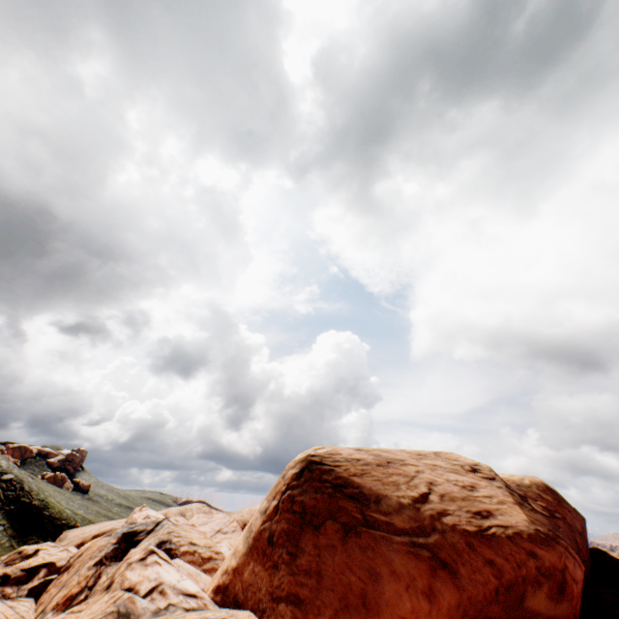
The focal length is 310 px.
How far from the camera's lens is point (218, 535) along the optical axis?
2294cm

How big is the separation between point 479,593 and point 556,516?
422 inches

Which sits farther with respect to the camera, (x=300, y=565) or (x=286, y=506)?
(x=286, y=506)

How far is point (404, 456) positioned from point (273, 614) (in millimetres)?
7891

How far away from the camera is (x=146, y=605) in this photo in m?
8.58

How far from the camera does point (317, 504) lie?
9.50 meters

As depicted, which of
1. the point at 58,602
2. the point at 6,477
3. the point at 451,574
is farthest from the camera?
the point at 6,477

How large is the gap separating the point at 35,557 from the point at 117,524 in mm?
7100

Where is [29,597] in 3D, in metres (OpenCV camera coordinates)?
(-16.71, 17.17, 18.47)

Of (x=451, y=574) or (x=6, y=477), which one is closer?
(x=451, y=574)

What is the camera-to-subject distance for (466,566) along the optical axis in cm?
796

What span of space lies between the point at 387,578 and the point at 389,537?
96cm

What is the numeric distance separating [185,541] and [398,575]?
15.1m

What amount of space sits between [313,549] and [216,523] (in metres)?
19.9

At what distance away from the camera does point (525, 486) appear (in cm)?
1673

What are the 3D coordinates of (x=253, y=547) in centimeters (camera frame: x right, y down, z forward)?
(-178, 761, 988)

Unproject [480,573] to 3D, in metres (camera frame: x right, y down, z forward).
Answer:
(4.35, 6.72, 7.89)

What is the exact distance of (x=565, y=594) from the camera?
27.1 feet

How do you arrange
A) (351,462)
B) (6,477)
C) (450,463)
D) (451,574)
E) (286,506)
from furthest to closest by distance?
(6,477) → (450,463) → (351,462) → (286,506) → (451,574)

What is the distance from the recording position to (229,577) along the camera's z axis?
9.96 metres

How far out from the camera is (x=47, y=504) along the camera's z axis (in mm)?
37312

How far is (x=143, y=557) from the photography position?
35.5 ft

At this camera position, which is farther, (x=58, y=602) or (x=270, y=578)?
(x=58, y=602)
